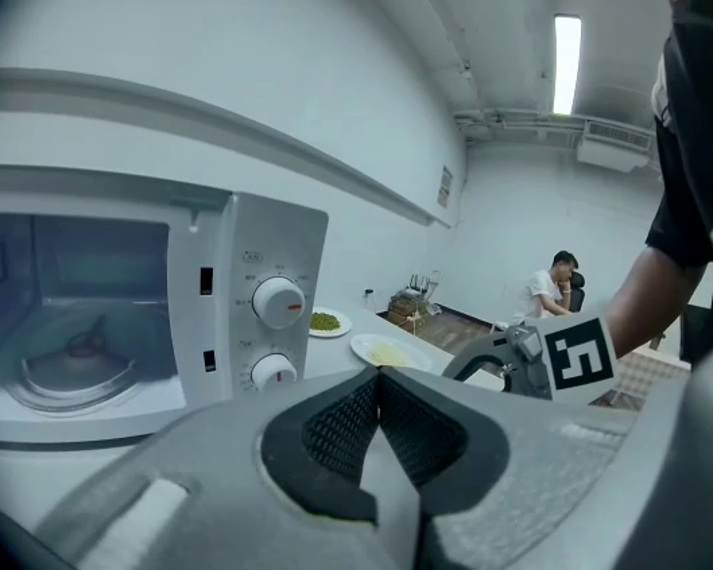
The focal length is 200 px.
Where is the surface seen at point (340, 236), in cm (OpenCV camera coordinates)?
(-14.1, -40.7, 168.6)

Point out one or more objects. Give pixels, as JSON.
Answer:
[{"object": "strip light", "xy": [566, 43]}]

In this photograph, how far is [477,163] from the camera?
105.20 inches

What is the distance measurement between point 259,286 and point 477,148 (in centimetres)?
396.3

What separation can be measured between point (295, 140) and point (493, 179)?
3073mm

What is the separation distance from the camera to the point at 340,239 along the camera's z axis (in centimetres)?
169.5

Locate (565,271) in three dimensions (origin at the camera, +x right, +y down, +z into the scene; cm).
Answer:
(178.0, -8.3, 122.2)

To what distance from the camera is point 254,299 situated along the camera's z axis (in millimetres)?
154

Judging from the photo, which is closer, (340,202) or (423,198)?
(340,202)

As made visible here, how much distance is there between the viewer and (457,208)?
2985 mm

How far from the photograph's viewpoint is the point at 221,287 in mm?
151

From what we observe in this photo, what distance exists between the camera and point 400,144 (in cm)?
162.9

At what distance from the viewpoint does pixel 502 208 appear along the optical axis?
253.6 cm

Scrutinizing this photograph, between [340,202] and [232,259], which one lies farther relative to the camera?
[340,202]

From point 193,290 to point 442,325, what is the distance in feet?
9.788

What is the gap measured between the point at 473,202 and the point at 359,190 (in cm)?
228.5

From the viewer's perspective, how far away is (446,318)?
9.934ft

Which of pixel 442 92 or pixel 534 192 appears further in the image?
pixel 534 192
